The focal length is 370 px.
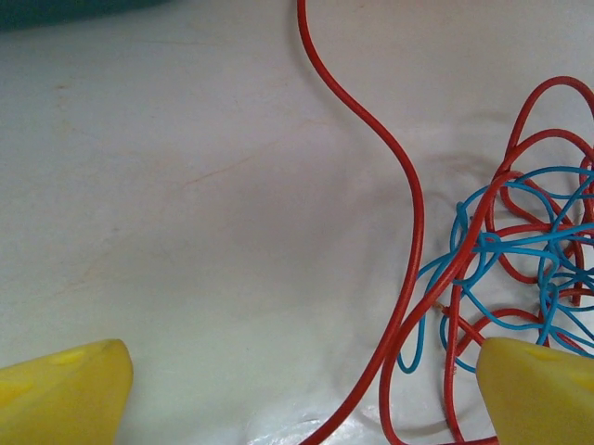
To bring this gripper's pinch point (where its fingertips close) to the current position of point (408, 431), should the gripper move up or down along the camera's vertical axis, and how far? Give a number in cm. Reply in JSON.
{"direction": "down", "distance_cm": 4.4}

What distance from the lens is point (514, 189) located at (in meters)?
0.170

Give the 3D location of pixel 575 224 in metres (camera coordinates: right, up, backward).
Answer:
(0.141, -0.001, -0.183)

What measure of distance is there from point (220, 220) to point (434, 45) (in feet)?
0.408

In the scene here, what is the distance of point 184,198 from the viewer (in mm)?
116

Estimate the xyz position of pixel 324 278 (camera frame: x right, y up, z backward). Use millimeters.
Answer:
(10, -20, -131)

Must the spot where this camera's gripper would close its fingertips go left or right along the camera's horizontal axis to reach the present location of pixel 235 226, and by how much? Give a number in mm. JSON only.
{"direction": "left", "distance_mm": 22}

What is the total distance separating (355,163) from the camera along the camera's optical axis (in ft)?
0.461

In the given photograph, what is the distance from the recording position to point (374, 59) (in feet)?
0.490

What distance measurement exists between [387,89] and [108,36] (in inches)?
4.07

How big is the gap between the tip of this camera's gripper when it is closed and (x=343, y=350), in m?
0.041

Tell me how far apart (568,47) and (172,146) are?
217 mm

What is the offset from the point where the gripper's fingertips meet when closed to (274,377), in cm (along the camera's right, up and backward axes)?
(-0.9, -1.7, -2.7)

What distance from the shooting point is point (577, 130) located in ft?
0.633

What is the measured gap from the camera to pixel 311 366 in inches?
4.93

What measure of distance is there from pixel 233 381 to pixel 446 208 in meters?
0.108

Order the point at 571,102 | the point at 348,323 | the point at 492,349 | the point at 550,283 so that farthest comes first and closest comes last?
1. the point at 571,102
2. the point at 550,283
3. the point at 348,323
4. the point at 492,349

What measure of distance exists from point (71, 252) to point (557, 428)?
0.122 meters

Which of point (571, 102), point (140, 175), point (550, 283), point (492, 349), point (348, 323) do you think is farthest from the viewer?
point (571, 102)

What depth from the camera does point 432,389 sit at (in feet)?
0.466

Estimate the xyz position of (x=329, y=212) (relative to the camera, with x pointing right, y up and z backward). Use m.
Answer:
(0.011, 0.003, -0.134)

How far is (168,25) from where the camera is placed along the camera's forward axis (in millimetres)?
120

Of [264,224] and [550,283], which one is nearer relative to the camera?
[264,224]

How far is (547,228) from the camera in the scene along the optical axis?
16.9 centimetres

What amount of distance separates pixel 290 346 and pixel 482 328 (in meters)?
0.086

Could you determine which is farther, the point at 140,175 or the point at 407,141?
the point at 407,141
